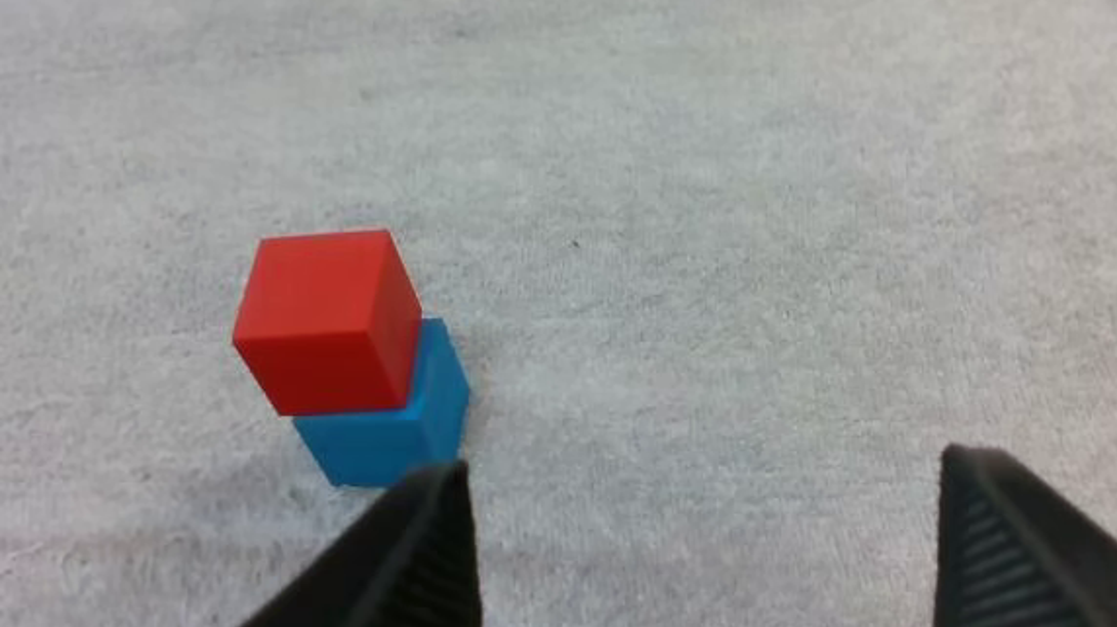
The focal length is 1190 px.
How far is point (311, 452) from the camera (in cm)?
36.3
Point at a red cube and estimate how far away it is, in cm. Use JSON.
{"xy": [327, 327], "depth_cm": 31.0}
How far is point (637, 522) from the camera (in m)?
0.355
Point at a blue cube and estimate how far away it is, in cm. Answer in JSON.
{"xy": [372, 448], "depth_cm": 35.7}
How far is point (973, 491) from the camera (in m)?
0.115
